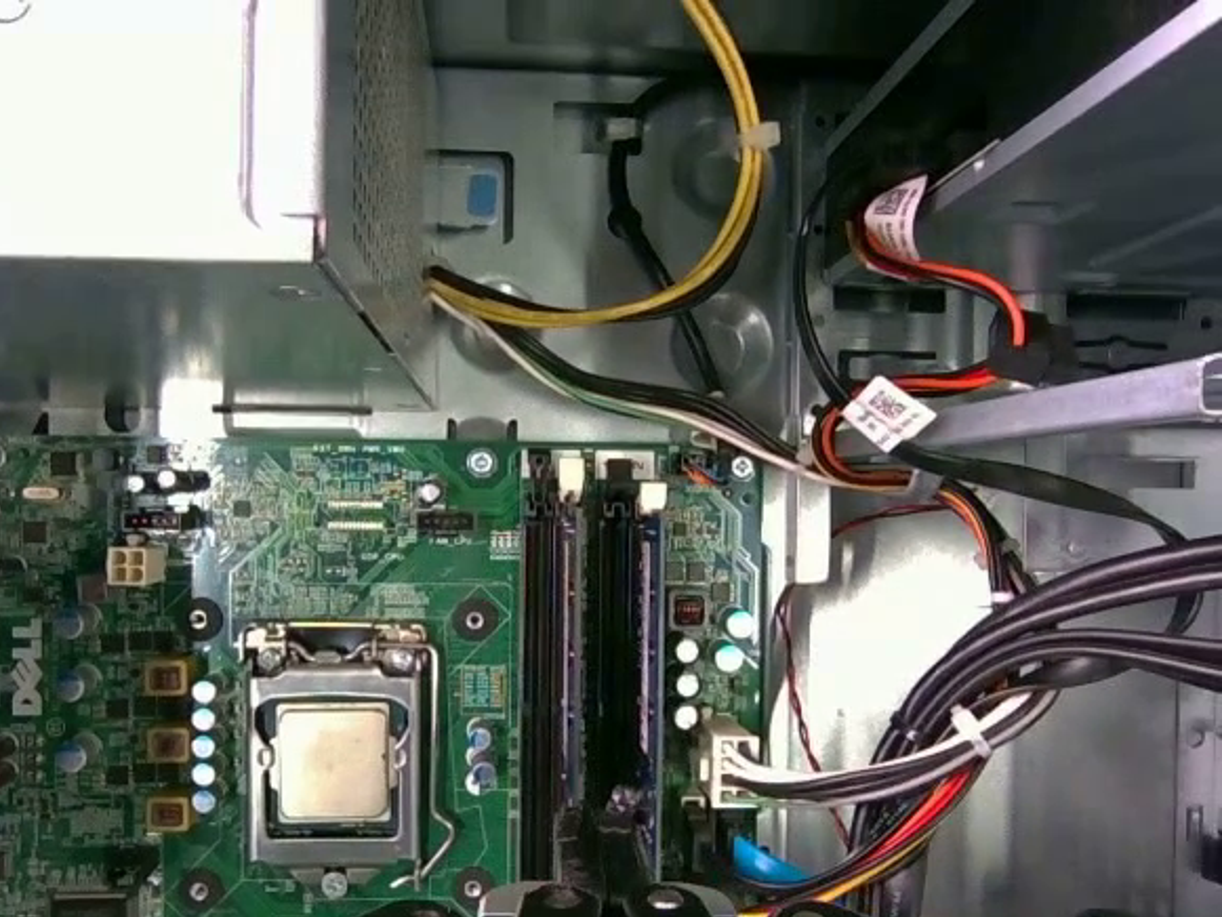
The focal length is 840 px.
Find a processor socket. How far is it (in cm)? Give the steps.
Position in the image: (335, 760)
Edge pixels: (331, 703), (331, 823)
Apparent span = 823 − 703 = 120 px
Physical span ≈ 3.3 cm
Distance from the camera = focal length × physical span ÷ apparent span = 840 × 3.3 ÷ 120 = 23.1 cm
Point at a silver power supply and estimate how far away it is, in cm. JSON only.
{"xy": [108, 146], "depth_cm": 8.7}
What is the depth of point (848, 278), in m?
0.232
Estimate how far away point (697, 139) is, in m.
0.244
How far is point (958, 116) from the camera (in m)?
0.168
